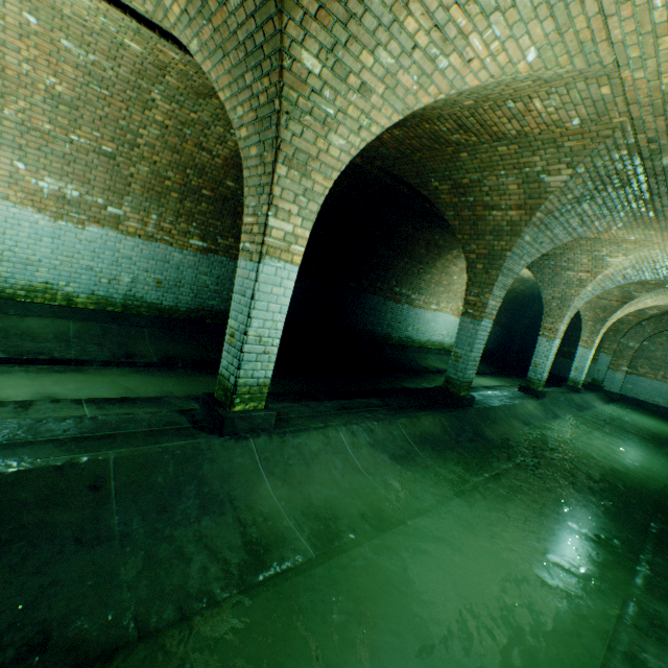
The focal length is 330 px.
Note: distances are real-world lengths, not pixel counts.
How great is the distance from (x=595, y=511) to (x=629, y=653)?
2851 millimetres

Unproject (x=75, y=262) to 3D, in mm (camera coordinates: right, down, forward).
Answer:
(-4888, -1353, 6320)

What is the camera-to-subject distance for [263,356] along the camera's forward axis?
3.61 metres

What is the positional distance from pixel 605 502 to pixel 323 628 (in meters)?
5.27

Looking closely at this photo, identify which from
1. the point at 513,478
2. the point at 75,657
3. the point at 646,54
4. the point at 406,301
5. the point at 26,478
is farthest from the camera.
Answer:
the point at 406,301

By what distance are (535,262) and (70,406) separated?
11.2m

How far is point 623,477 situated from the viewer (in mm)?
6504

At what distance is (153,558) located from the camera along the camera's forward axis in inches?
89.0

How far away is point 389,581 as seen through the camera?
8.97 ft

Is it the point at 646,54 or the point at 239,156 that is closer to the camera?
the point at 646,54

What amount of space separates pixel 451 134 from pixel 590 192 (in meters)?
2.43

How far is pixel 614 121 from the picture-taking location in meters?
3.88

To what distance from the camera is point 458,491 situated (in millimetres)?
4254

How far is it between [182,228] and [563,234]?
305 inches

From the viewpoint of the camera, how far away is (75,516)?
230cm

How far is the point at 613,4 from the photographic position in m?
2.50

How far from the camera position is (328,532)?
2930mm

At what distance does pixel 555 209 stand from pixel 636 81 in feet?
8.47

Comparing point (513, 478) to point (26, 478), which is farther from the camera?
point (513, 478)

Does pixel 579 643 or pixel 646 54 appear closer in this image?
pixel 579 643

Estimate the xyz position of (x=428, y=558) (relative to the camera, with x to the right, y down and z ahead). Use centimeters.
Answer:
(88, 208, 310)

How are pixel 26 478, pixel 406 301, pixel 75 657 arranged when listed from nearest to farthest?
pixel 75 657, pixel 26 478, pixel 406 301

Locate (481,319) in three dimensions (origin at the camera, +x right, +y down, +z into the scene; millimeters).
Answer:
(2938, -280, 6645)
